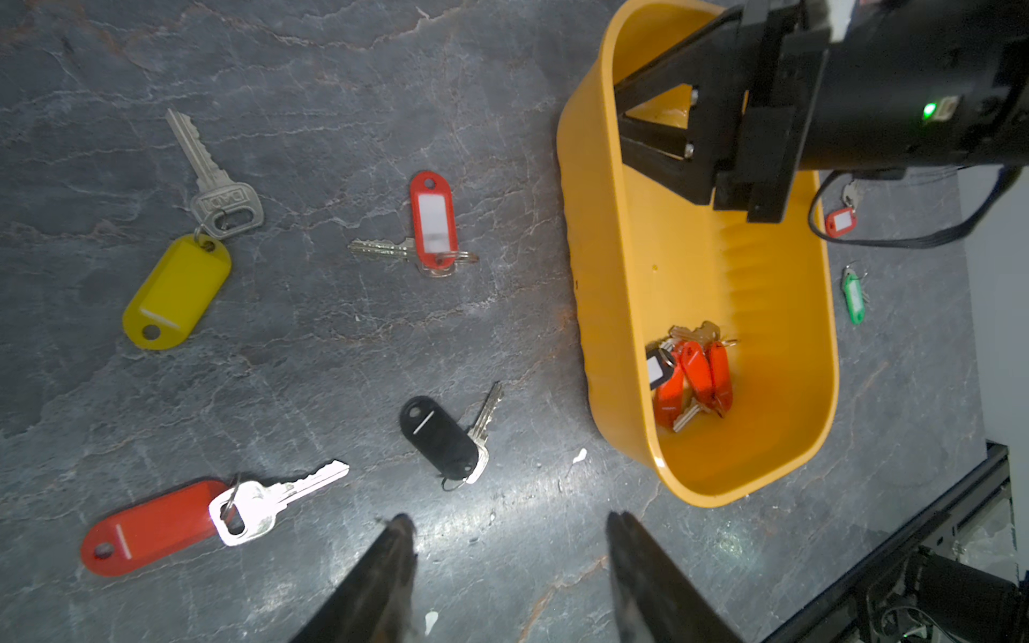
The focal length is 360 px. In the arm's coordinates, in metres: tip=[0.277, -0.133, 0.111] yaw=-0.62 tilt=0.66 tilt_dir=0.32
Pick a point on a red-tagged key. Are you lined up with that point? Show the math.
Red-tagged key: at (162, 525)
Going straight down, the gripper lands at: (429, 438)
Error right in the image ≈ -0.107 m
Error up in the image ≈ -0.022 m
Image right, in the arm's axes = (cos(yaw), sin(yaw)) = (cos(-0.62), sin(-0.62)) = (0.814, -0.581)
Image up, in the arm's axes = (-sin(yaw), cos(yaw)) = (0.581, 0.814)
Move = error right × image right + error up × image up = -0.107 × (0.814, -0.581) + (-0.022) × (0.581, 0.814) = (-0.100, 0.044) m
Goal = tip + move = (0.277, -0.133) + (-0.100, 0.044) = (0.177, -0.089) m
Distance to move = √((-0.100)² + 0.044²) = 0.109 m
Lined up (within 0.02 m)? 0.109 ≥ 0.02, so no
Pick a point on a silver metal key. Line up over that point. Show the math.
Silver metal key: at (259, 503)
Going straight down, the gripper lands at: (429, 438)
Error right in the image ≈ -0.073 m
Error up in the image ≈ -0.019 m
Image right, in the arm's axes = (cos(yaw), sin(yaw)) = (cos(-0.62), sin(-0.62)) = (0.814, -0.581)
Image up, in the arm's axes = (-sin(yaw), cos(yaw)) = (0.581, 0.814)
Move = error right × image right + error up × image up = -0.073 × (0.814, -0.581) + (-0.019) × (0.581, 0.814) = (-0.070, 0.027) m
Goal = tip + move = (0.277, -0.133) + (-0.070, 0.027) = (0.207, -0.106) m
Distance to move = √((-0.070)² + 0.027²) = 0.075 m
Already lined up (within 0.02 m)? 0.075 ≥ 0.02, so no
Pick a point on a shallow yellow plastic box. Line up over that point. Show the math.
Shallow yellow plastic box: at (670, 262)
Going straight down, the gripper lands at: (429, 438)
Error right in the image ≈ 0.172 m
Error up in the image ≈ 0.100 m
Image right, in the arm's axes = (cos(yaw), sin(yaw)) = (cos(-0.62), sin(-0.62)) = (0.814, -0.581)
Image up, in the arm's axes = (-sin(yaw), cos(yaw)) = (0.581, 0.814)
Move = error right × image right + error up × image up = 0.172 × (0.814, -0.581) + 0.100 × (0.581, 0.814) = (0.198, -0.019) m
Goal = tip + move = (0.277, -0.133) + (0.198, -0.019) = (0.475, -0.152) m
Distance to move = √(0.198² + (-0.019)²) = 0.199 m
Already lined up (within 0.02 m)? 0.199 ≥ 0.02, so no
